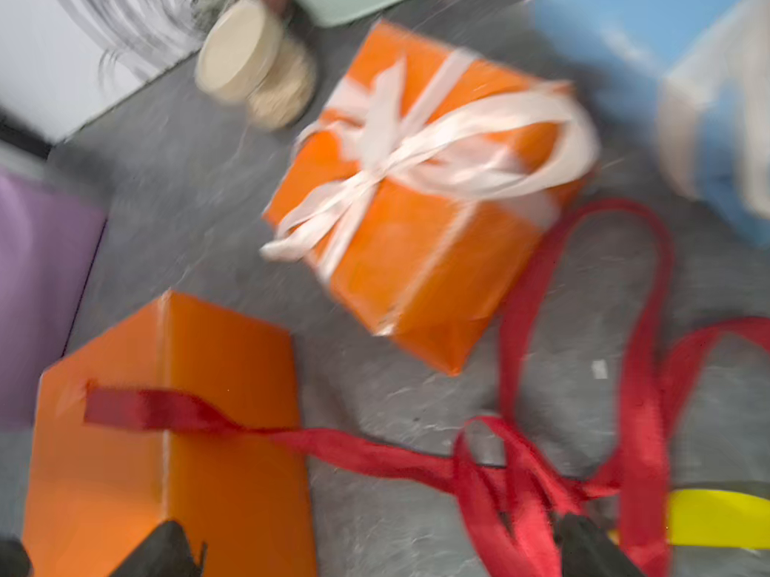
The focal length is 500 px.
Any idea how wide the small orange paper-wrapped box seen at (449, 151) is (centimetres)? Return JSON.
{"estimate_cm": 14.0}
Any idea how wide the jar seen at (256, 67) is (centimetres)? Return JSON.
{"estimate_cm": 6.9}
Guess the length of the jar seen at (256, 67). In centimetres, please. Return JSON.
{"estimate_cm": 9.9}
